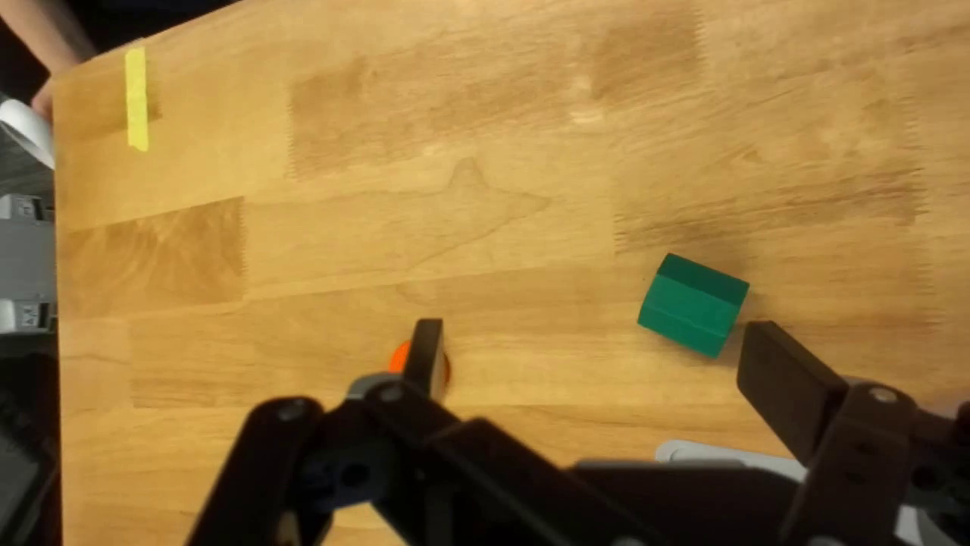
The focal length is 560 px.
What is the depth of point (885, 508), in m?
0.077
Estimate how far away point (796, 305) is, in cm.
26.1
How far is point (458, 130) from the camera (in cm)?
33.8
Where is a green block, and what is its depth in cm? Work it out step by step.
Pixel: (693, 305)
Edges: (676, 343), (708, 267)
Span in the image = √((708 − 676)² + (343 − 267)²) = 82 px
Physical span ≈ 3.7 cm
Distance = focal length × physical span ÷ span in the image = 560 × 3.7 ÷ 82 = 25.3 cm
